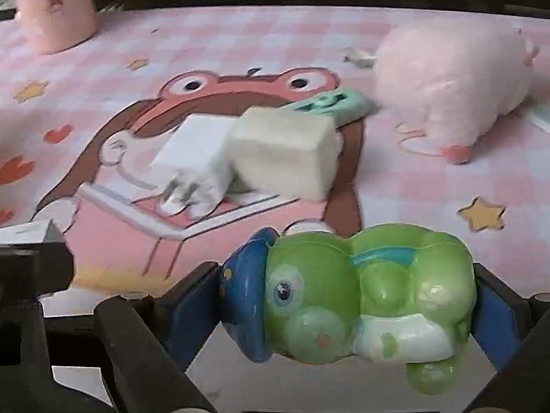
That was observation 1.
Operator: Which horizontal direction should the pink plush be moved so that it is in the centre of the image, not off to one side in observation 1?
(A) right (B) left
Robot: B
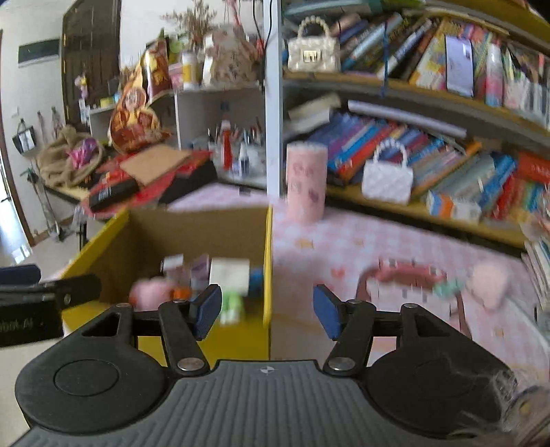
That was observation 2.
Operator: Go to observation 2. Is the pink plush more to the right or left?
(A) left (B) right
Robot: A
